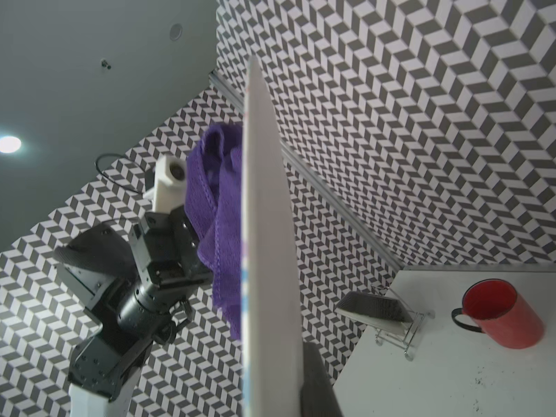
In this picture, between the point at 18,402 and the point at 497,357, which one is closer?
the point at 497,357

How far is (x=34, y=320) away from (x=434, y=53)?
0.996 metres

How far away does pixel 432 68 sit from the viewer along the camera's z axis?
39.2 centimetres

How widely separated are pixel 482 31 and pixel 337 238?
0.588 metres

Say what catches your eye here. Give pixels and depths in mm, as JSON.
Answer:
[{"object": "plate", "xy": [264, 253], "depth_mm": 64}]

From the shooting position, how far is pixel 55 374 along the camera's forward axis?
0.544 meters

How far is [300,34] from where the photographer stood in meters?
0.508

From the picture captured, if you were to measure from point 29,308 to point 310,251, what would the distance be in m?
0.774

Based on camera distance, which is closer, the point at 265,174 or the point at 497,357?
the point at 265,174

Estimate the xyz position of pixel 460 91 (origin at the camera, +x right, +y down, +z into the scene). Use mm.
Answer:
(291, -174, 388)

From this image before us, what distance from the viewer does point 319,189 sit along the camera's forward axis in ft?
2.708

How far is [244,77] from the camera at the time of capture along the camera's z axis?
72.2 centimetres

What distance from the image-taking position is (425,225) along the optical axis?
62.5 centimetres

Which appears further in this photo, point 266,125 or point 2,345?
point 2,345

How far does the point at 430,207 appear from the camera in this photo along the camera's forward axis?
0.580 meters

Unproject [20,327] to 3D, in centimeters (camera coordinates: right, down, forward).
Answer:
(-63.6, 27.3, 54.5)

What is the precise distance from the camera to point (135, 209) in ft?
2.176

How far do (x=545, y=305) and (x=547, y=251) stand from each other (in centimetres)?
9.6
